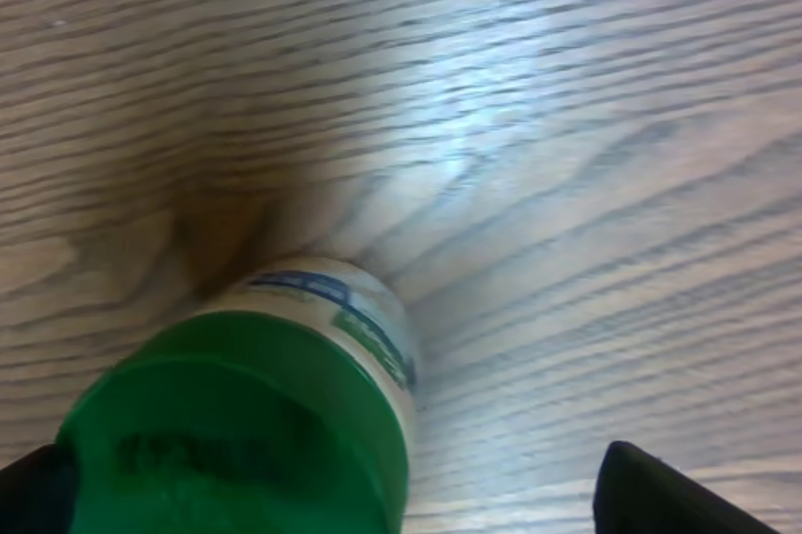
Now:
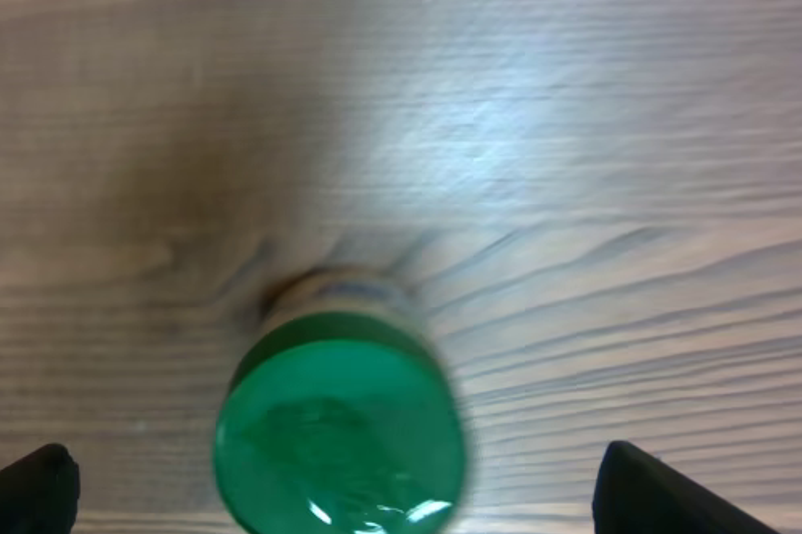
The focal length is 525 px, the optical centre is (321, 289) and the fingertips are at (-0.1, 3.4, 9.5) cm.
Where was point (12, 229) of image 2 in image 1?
out of view
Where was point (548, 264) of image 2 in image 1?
[534, 191]
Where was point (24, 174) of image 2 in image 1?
out of view
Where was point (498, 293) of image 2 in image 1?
[472, 239]
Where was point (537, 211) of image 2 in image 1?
[511, 126]
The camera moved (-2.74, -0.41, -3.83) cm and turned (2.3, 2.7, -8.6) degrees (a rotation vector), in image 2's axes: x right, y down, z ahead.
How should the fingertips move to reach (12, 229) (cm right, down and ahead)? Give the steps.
In image 1: out of view, so can't triangulate
Depth by eye ≈ 20.8 cm
Right of the camera ≈ -12.4 cm
Down from the camera ≈ -2.4 cm
From the fingertips = (right, down, depth) - fingertips = (-12.4, -2.4, 20.8) - (-0.1, 3.4, 9.5) = (-12.3, -5.8, 11.3) cm
Between the fingers? no
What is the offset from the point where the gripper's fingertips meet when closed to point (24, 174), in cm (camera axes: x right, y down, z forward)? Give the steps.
In image 1: out of view, so can't triangulate
Depth by eye ≈ 20.2 cm
Right of the camera = (x - centre x) · depth / focal length = (24 - 321) · 20.2 / 525 = -11.4 cm
Down from the camera = (y - centre y) · depth / focal length = (174 - 289) · 20.2 / 525 = -4.4 cm
From the fingertips = (right, down, depth) - fingertips = (-11.4, -4.4, 20.2) - (-0.1, 3.4, 9.5) = (-11.3, -7.8, 10.7) cm
Between the fingers? no
